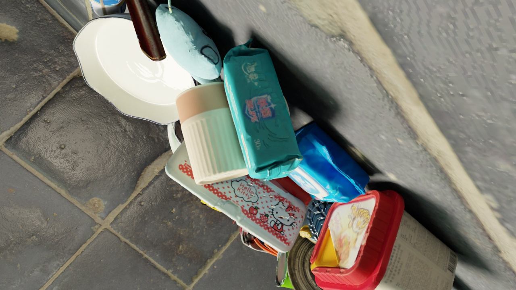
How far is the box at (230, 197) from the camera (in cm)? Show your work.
Opposite edges: (173, 153), (299, 231)
Real size ≈ 21.0 cm
Size in pixels = √((299 − 173)² + (231 − 153)²) = 148 px
Focal length ≈ 370 px
Depth = focal length × real size ÷ size in pixels = 370 × 21.0 ÷ 148 = 52.5 cm
